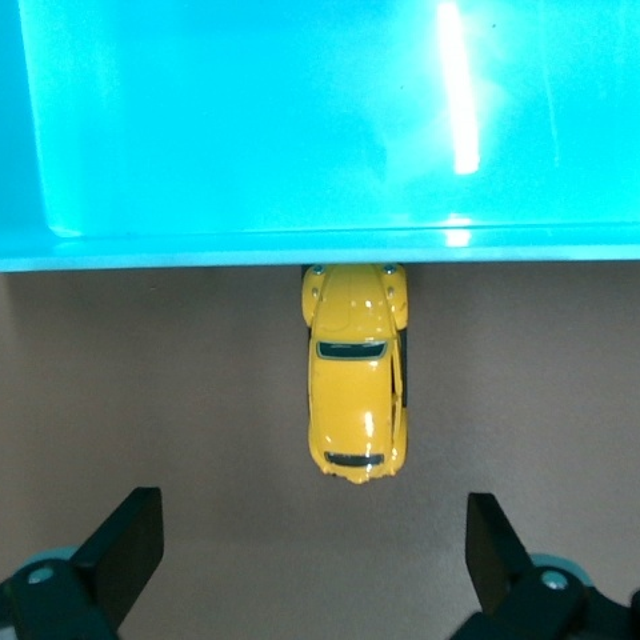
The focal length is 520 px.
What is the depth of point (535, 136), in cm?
22.8
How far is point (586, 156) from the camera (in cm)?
22.7
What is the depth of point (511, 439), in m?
0.253
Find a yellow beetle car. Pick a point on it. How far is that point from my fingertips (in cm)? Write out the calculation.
Where the fingertips would meet: at (315, 521), depth: about 16.4 cm
Yellow beetle car: at (358, 387), depth: about 22.2 cm
Ahead = object depth - fingertip depth = 22.2 - 16.4 = 5.8 cm
Right of the fingertips: about 1.4 cm
Down from the fingertips: about -3.6 cm
Straight-line distance = sqrt(ahead^2 + right^2 + down^2) = sqrt(5.8^2 + 1.4^2 + (-3.6)^2) = 7.0 cm
